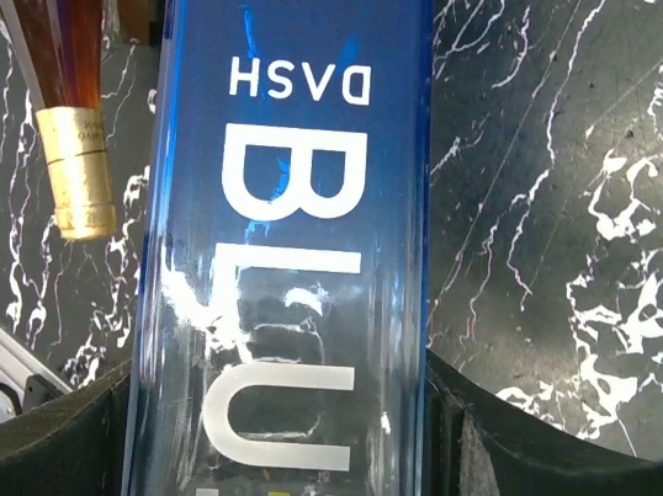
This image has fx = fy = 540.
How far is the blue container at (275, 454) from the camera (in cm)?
11.0
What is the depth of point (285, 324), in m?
0.106
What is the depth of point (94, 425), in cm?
9.2
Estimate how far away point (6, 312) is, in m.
0.552
